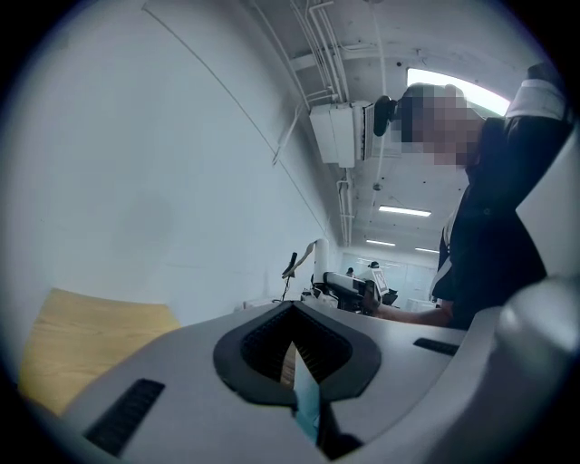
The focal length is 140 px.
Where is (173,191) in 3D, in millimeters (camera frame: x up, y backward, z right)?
(218, -592, -627)

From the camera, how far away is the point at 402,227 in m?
4.954

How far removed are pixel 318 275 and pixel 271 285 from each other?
1450 mm

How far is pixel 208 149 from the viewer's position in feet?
2.349

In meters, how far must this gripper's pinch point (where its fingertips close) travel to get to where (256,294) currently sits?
1.414

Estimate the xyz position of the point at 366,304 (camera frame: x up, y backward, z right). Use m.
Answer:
(-0.160, -0.257, 0.167)

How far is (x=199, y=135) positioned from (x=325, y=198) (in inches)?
112.58

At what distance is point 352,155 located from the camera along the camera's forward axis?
178.6 centimetres

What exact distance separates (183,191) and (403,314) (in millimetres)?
1051

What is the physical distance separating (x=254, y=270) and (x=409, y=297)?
6986 millimetres

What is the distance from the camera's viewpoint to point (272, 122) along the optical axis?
3.789 feet

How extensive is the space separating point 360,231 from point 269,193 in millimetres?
5683

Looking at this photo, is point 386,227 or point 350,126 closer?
point 350,126

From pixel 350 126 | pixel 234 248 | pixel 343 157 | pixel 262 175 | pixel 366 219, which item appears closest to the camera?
pixel 234 248

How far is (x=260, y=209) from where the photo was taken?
4.108 feet

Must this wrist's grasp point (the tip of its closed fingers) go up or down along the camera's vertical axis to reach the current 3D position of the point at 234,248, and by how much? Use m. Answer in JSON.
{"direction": "down", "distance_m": 0.080}

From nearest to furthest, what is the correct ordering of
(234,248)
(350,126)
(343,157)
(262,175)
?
1. (234,248)
2. (262,175)
3. (350,126)
4. (343,157)

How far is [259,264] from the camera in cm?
134.3

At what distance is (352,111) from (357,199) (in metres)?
3.417

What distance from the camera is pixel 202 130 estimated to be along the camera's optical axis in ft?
2.106

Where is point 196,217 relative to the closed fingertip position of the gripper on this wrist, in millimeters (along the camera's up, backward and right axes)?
(139, -627, -579)

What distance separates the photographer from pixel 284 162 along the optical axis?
1.462 metres

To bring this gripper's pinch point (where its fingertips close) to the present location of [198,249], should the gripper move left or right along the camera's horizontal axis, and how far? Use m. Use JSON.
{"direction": "left", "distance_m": 0.588}

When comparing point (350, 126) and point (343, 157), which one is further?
point (343, 157)

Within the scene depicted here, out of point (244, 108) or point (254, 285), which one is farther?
point (254, 285)

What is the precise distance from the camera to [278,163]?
1.380 meters

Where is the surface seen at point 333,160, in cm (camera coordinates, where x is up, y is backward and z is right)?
(115.3, -201.7, 69.4)
